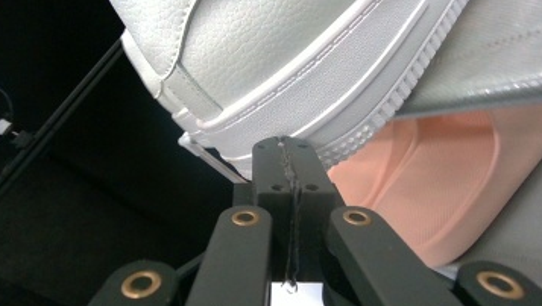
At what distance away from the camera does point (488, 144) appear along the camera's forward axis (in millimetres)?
279

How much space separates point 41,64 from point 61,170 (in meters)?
0.33

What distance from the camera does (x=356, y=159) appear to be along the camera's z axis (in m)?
0.38

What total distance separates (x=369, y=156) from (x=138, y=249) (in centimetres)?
104.9

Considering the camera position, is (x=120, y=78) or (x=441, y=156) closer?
(x=441, y=156)

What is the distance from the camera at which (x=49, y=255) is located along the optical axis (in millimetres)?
988

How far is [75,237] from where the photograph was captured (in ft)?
3.40

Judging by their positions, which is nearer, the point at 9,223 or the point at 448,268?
the point at 448,268

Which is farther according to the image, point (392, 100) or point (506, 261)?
point (506, 261)

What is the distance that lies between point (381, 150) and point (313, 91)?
0.26 metres

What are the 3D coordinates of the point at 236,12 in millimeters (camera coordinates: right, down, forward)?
(-12, -48, 111)

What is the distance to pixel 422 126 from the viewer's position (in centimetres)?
32.3

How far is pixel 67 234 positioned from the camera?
1024 mm

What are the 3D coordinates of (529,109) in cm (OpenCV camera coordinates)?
(18.9, -3.2, 25.2)

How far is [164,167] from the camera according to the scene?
1212 mm

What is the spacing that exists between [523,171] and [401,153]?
0.10 meters

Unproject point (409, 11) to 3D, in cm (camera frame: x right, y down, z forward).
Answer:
(5.1, -5.3, 12.4)

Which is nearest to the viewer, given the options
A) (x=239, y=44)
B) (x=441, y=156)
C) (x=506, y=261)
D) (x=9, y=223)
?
(x=239, y=44)

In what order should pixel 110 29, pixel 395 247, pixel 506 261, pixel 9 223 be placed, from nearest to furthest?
pixel 395 247
pixel 506 261
pixel 9 223
pixel 110 29

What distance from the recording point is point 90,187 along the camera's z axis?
3.501ft

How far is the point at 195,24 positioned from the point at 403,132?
28.1cm

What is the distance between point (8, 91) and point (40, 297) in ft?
2.07

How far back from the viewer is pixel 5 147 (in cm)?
91.2
